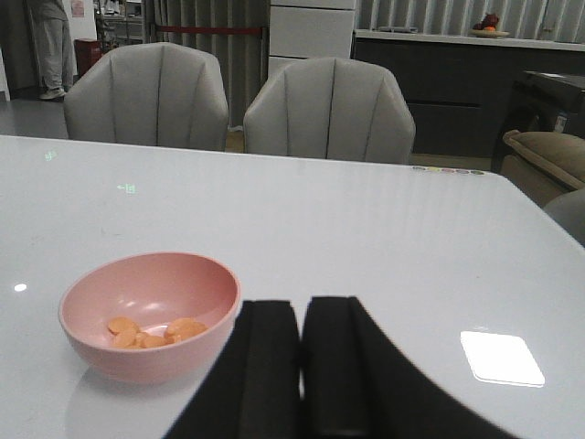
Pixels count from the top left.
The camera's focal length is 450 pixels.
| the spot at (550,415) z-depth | 0.3 metres |
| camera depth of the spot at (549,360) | 0.4 metres |
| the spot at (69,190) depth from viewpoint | 0.7 metres |
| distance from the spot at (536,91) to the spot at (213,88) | 1.4 metres |
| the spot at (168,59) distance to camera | 1.4 metres |
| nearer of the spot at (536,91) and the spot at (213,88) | the spot at (213,88) |
